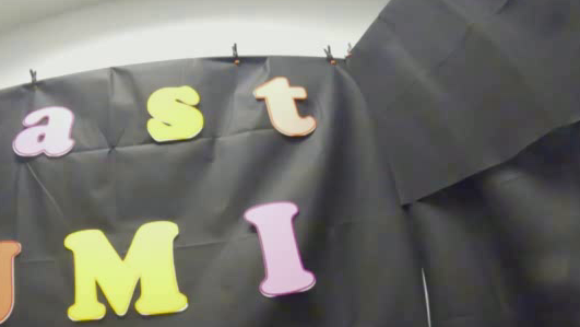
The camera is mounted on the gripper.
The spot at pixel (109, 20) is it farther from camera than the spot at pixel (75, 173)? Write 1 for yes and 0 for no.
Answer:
1
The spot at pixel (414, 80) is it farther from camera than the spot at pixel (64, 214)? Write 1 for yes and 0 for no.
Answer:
1
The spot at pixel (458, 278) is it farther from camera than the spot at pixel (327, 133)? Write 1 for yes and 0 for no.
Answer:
0
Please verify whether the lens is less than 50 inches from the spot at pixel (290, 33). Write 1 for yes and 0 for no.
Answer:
0
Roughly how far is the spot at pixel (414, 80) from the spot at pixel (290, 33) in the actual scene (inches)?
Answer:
approximately 35.6 inches
